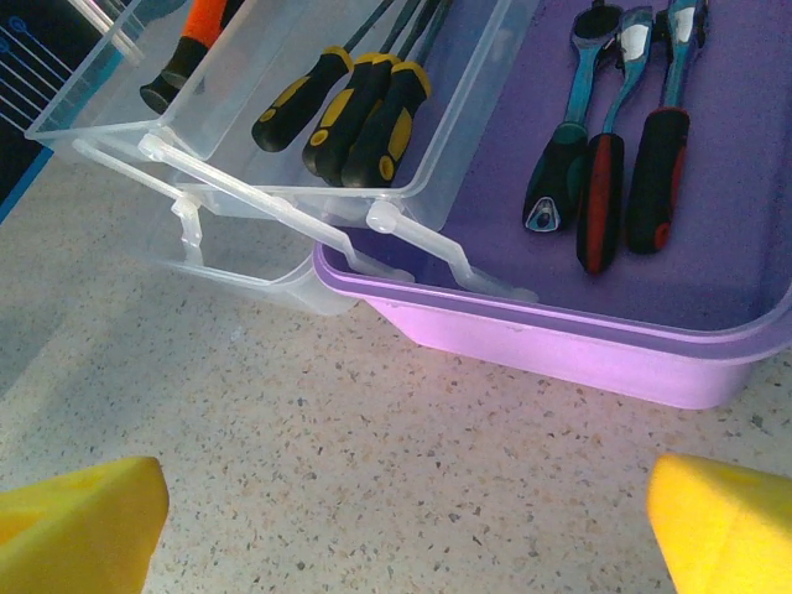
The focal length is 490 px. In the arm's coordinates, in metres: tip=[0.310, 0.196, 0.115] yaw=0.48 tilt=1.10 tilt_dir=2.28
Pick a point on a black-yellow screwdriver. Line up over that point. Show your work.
Black-yellow screwdriver: at (380, 147)
Spot straight below the gripper: (526, 545)
Gap right in the image ≈ -0.011 m
Gap up in the image ≈ 0.115 m
Image right, in the arm's axes = (cos(yaw), sin(yaw)) = (cos(0.48), sin(0.48)) = (0.887, 0.462)
Image up, in the arm's axes = (-sin(yaw), cos(yaw)) = (-0.462, 0.887)
Move = gap right × image right + gap up × image up = -0.011 × (0.887, 0.462) + 0.115 × (-0.462, 0.887) = (-0.063, 0.097) m
Goal = tip + move = (0.310, 0.196) + (-0.063, 0.097) = (0.247, 0.293) m
Length of the move = √((-0.063)² + 0.097²) = 0.116 m
Already lined up (within 0.02 m)? 0.116 ≥ 0.02, so no
